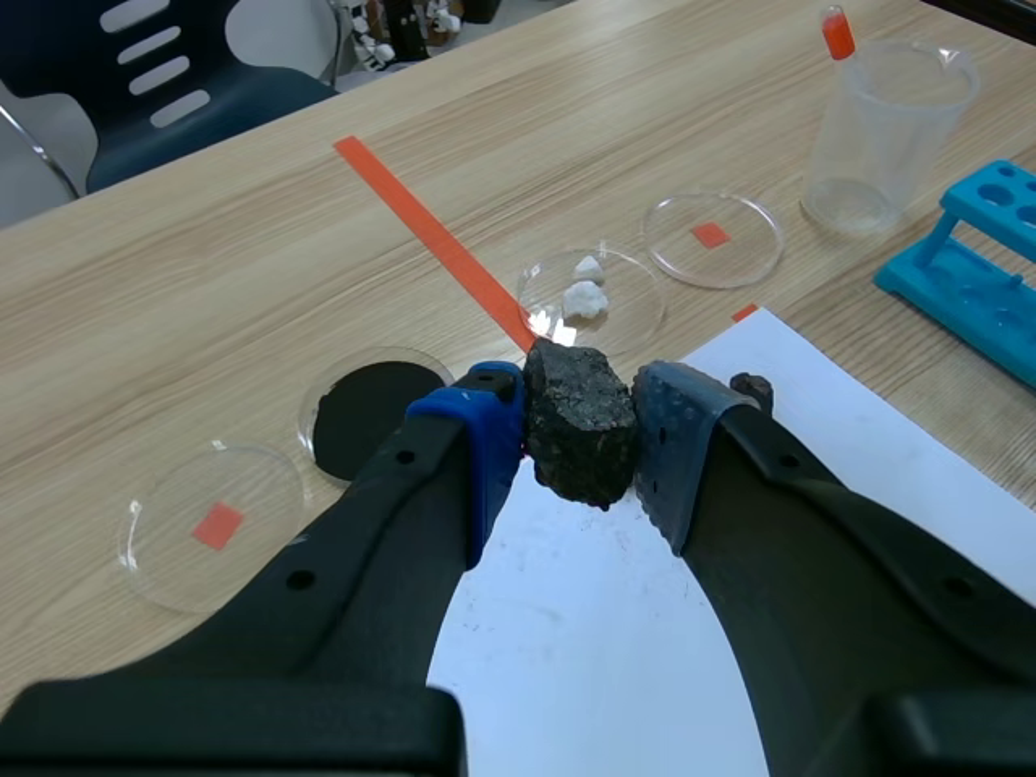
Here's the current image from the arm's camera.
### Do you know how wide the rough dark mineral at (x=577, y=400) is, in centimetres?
~2.5 cm

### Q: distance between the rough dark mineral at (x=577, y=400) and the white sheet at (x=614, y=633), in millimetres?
~175 mm

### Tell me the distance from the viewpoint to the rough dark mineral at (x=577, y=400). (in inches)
~5.8 in

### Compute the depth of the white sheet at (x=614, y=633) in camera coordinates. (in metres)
~0.284 m

